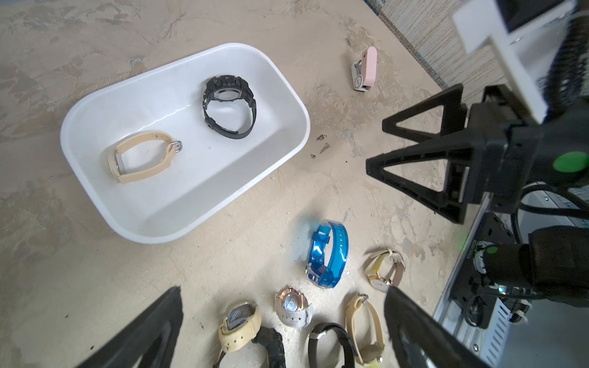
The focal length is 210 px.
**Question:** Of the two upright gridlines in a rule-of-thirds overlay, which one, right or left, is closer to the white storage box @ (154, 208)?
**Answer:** left

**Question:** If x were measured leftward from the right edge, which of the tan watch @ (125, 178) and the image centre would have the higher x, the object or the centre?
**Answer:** the object

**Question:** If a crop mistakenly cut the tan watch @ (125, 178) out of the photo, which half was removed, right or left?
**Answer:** left

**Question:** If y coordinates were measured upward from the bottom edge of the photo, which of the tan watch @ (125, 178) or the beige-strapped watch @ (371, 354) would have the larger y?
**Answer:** the tan watch

